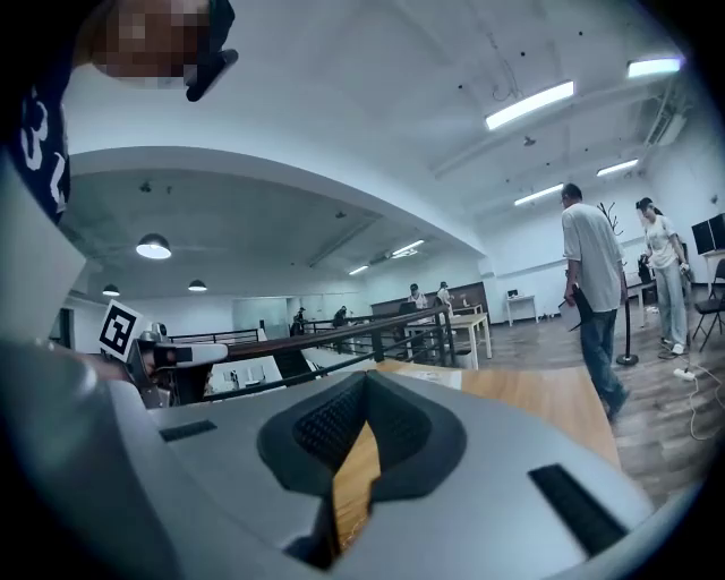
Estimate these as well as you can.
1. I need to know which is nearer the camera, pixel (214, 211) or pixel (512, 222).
pixel (214, 211)
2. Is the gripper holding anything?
No, there is nothing visible between the gripper's jaws.
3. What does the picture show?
A fisheye view from a gripper with dark jaws over a wooden surface, in a large white room with railings, tables, ceiling lights and several people.
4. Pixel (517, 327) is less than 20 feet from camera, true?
yes
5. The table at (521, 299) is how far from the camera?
12.0 feet
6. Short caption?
Gripper view of a busy open room
